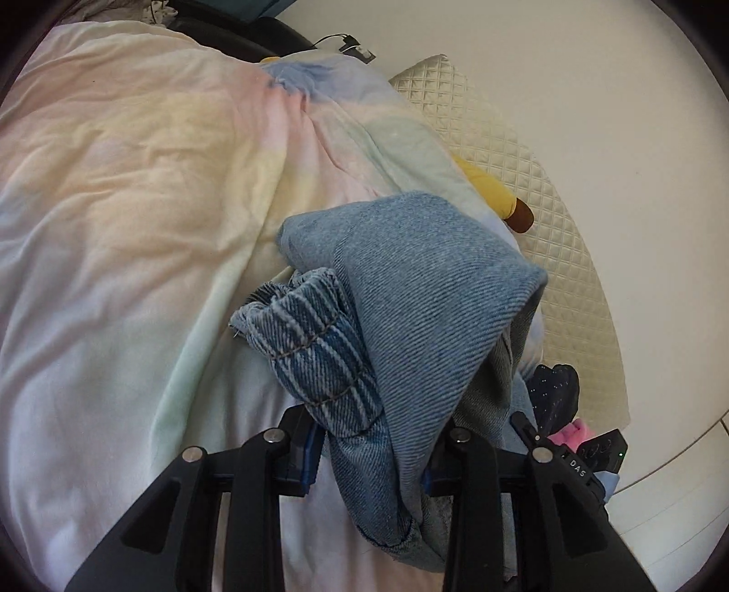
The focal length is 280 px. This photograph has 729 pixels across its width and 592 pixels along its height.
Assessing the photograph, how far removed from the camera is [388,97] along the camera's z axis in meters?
0.466

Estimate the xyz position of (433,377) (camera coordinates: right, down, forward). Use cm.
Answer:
(1.7, 1.7, 6.6)

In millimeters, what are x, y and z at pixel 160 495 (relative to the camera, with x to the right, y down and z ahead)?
(-53, 48, 45)

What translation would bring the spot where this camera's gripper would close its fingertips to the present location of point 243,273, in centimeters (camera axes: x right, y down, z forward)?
(-9.7, -6.4, 7.8)

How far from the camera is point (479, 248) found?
73mm

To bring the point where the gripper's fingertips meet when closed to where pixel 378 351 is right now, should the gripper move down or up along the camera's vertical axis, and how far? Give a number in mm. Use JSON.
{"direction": "up", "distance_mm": 23}

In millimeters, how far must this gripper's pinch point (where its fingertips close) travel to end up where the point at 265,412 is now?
81

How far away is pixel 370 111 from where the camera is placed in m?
0.461

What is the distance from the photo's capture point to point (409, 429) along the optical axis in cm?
7.0

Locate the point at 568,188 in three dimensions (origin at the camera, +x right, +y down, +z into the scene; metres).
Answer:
(0.692, -0.414, 0.689)

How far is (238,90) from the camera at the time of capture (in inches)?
10.98

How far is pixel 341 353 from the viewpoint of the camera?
83 millimetres

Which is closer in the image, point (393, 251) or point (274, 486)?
point (274, 486)

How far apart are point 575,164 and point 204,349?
110.0cm

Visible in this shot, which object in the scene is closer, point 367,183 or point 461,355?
point 461,355

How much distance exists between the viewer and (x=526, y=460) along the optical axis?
0.222 feet

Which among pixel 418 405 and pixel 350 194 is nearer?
pixel 418 405

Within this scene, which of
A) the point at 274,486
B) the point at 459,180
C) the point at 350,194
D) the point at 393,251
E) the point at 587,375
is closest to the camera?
the point at 274,486

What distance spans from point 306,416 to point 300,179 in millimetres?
309

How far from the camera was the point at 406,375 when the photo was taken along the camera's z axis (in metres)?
0.072

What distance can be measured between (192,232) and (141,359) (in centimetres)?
10.7

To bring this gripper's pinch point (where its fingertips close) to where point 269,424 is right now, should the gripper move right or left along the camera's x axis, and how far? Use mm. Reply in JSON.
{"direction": "left", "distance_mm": 61}

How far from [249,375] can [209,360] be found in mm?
30

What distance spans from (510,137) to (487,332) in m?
0.931

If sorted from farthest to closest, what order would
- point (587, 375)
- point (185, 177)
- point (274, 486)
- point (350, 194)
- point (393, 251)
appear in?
point (587, 375) → point (350, 194) → point (185, 177) → point (393, 251) → point (274, 486)

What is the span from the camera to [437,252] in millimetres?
76

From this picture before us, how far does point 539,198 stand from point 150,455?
986 mm
